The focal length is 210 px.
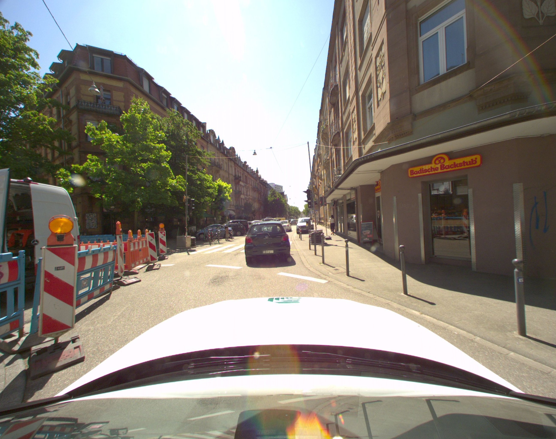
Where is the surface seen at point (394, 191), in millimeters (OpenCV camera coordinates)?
(3559, -848, 6594)

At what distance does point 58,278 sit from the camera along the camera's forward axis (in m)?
3.15

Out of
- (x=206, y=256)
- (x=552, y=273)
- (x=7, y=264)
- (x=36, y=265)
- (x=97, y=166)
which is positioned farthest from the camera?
(x=97, y=166)

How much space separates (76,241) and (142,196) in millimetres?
7916

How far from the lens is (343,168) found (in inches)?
281

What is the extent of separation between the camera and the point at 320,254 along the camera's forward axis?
8437mm

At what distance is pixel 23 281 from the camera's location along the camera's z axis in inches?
106

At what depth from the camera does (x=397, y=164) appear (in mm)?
6464

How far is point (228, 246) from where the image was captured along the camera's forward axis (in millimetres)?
13547

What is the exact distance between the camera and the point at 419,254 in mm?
6427

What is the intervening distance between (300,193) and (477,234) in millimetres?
8672

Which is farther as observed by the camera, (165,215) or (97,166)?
(165,215)

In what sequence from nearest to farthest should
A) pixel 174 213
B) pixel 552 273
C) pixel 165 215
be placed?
pixel 552 273, pixel 165 215, pixel 174 213

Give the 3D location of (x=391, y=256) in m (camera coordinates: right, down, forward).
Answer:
(3.54, 1.23, 6.72)

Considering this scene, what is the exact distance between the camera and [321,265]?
6690 mm

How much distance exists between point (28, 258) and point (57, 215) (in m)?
3.21

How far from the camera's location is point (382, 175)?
6.86 metres

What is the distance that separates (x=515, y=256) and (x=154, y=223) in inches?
1102

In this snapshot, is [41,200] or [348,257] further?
[348,257]

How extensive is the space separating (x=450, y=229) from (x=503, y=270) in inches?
52.7

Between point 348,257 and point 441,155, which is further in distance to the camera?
point 348,257

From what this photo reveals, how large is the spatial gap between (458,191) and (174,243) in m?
17.6

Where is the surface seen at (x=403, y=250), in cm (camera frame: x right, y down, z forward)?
(376, 99, 645)
